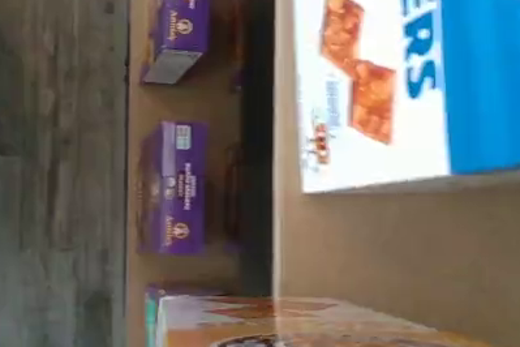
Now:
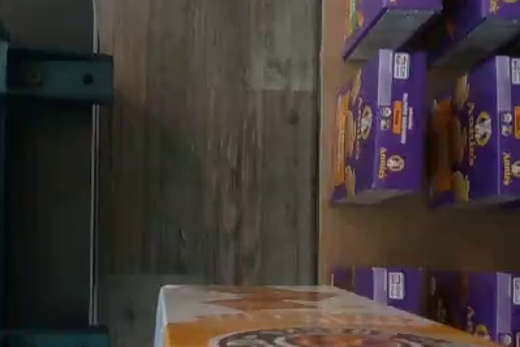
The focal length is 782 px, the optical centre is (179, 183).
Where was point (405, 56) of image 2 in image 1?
out of view
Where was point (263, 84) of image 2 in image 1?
out of view
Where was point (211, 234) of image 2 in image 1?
[28, 116]
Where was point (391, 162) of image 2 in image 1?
[181, 24]
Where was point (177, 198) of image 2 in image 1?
out of view
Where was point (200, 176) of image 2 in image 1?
[16, 60]
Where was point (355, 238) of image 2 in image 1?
[162, 115]
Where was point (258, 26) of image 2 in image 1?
out of view
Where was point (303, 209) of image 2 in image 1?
[117, 94]
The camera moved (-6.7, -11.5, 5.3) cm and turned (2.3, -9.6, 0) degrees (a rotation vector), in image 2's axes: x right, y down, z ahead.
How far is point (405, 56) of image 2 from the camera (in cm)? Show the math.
In image 1: out of view, so can't triangulate
Depth ~ 78.3 cm
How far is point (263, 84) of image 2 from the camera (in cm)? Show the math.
In image 1: out of view, so can't triangulate
Depth ~ 106.5 cm
